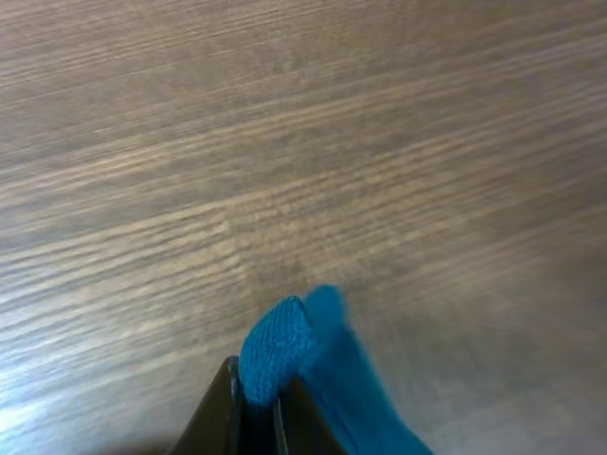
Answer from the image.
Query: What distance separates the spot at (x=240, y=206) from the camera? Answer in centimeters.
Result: Roughly 13.8 centimeters.
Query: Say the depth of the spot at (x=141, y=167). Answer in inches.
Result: 5.4 inches from the camera.
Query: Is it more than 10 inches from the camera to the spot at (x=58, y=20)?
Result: no
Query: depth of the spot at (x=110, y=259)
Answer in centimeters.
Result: I'd estimate 12.7 centimeters.
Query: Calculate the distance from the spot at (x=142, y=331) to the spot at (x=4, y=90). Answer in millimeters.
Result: The distance is about 104 millimeters.
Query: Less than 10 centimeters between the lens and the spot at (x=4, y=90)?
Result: no
